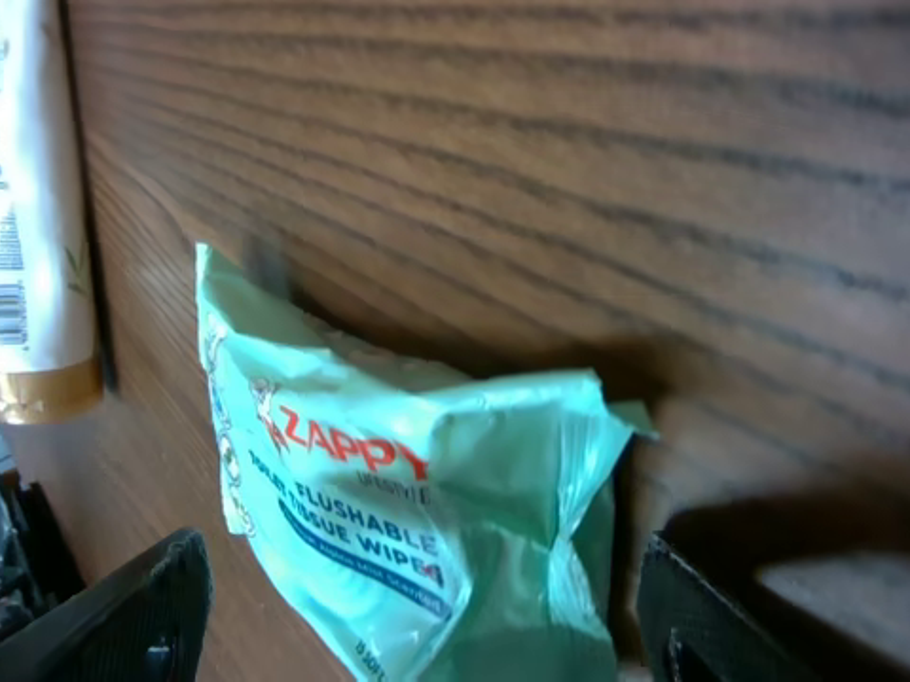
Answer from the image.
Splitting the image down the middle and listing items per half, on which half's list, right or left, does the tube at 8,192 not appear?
right
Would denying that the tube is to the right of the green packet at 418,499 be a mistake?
no
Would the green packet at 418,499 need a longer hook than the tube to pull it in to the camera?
no
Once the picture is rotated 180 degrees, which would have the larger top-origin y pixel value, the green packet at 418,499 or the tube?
the tube
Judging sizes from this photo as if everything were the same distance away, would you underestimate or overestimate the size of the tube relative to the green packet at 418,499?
underestimate
